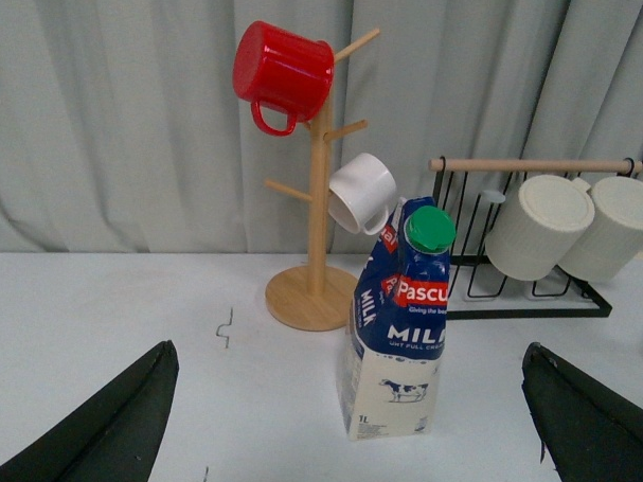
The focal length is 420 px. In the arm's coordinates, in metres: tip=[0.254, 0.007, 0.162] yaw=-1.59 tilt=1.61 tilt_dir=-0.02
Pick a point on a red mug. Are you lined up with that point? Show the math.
Red mug: pixel (284, 69)
Where the gripper would land if it went straight down: below the image
Offset right in the image ≈ -0.027 m
Offset up in the image ≈ 0.301 m
Image right, in the arm's axes = (cos(yaw), sin(yaw)) = (cos(-1.59), sin(-1.59)) = (-0.019, -1.000)
Image up, in the arm's axes = (-sin(yaw), cos(yaw)) = (1.000, -0.019)
Move = offset right × image right + offset up × image up = -0.027 × (-0.019, -1.000) + 0.301 × (1.000, -0.019) = (0.302, 0.021) m
Target = tip + move = (0.254, 0.007) + (0.302, 0.021) = (0.556, 0.028) m
Length of the move = √(0.302² + 0.021²) = 0.303 m
Lined up (within 0.02 m)? 0.303 ≥ 0.02, so no
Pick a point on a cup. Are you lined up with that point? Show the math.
Cup: pixel (363, 185)
Where the gripper would land if it went straight down: below the image
Offset right in the image ≈ 0.059 m
Offset up in the image ≈ 0.365 m
Image right, in the arm's axes = (cos(yaw), sin(yaw)) = (cos(-1.59), sin(-1.59)) = (-0.019, -1.000)
Image up, in the arm's axes = (-sin(yaw), cos(yaw)) = (1.000, -0.019)
Move = offset right × image right + offset up × image up = 0.059 × (-0.019, -1.000) + 0.365 × (1.000, -0.019) = (0.364, -0.066) m
Target = tip + move = (0.254, 0.007) + (0.364, -0.066) = (0.618, -0.059) m
Length of the move = √(0.364² + (-0.066)²) = 0.370 m
Lined up (within 0.02 m)? 0.370 ≥ 0.02, so no
